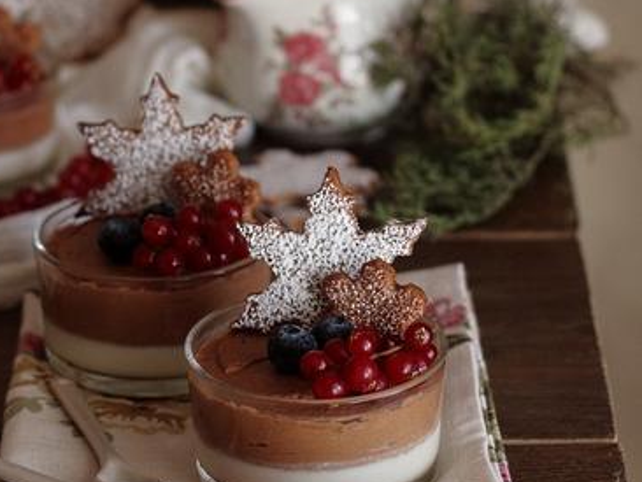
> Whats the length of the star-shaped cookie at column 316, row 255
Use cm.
7 cm.
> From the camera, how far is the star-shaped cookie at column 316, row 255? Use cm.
89 cm.
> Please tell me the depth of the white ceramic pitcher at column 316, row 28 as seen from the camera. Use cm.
120 cm.
